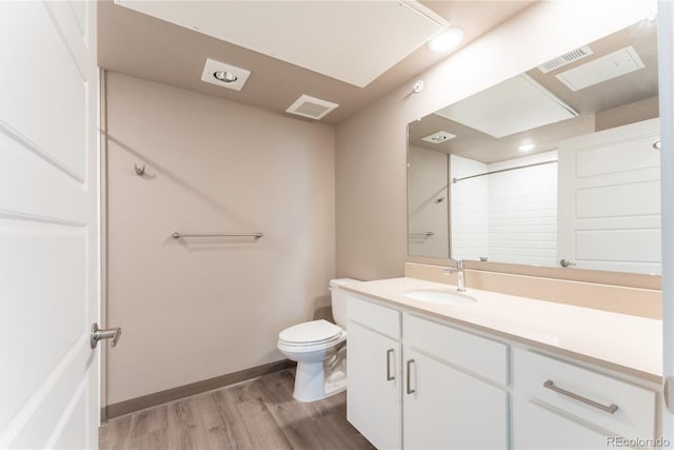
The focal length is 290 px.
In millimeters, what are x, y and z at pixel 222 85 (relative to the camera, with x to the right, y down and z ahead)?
(-815, -992, 2033)

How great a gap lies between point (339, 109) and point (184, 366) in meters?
2.32

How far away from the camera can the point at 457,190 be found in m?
1.75

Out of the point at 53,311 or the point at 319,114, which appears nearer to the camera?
the point at 53,311

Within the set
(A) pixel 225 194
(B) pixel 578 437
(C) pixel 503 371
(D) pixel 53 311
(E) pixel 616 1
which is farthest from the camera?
(A) pixel 225 194

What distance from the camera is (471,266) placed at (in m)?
1.62

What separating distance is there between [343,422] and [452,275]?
3.71 feet

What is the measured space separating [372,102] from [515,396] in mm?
2098

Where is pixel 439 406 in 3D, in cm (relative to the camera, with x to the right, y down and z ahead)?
(41, 72, 114)

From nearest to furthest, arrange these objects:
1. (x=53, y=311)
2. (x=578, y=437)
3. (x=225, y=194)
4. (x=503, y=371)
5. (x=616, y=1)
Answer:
(x=53, y=311) < (x=578, y=437) < (x=503, y=371) < (x=616, y=1) < (x=225, y=194)

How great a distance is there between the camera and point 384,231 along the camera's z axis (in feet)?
7.24

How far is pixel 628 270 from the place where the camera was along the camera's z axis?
3.57 ft

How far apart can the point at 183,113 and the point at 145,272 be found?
1167 mm

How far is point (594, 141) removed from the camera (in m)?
1.19

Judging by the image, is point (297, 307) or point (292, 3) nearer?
point (292, 3)

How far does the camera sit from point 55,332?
0.56m

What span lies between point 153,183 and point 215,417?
161 cm

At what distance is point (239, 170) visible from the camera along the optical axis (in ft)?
7.60

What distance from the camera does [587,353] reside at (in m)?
0.75

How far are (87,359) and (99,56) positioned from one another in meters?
1.77

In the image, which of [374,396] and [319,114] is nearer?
[374,396]

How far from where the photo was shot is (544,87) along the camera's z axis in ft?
4.42

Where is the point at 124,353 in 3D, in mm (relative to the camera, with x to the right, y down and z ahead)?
(-1395, 844, 1873)
